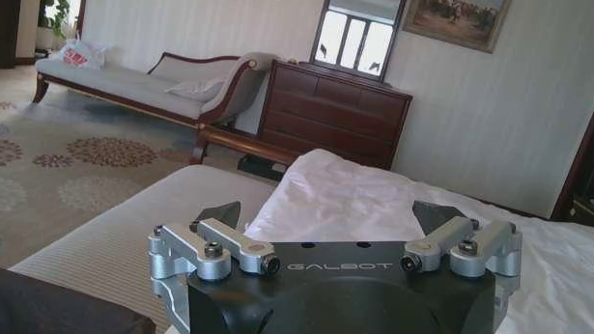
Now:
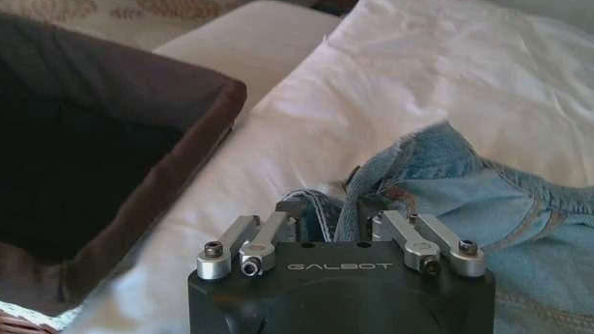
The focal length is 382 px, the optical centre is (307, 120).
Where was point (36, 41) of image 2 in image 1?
out of view
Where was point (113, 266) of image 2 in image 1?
out of view
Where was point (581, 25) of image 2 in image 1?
[485, 177]
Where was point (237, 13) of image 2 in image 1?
[167, 182]
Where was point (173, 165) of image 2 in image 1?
out of view
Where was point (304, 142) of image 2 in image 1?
out of view
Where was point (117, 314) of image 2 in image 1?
out of view
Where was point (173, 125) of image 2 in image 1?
out of view
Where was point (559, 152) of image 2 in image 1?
out of view
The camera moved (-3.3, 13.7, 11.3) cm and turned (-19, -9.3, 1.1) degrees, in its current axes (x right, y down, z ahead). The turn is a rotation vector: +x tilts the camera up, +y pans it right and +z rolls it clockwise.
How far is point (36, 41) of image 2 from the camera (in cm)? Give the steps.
Same point in image 1: out of view, so can't triangulate
Depth ≈ 51.9 cm
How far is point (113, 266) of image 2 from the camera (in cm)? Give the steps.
Same point in image 1: out of view, so can't triangulate
Depth ≈ 25.7 cm
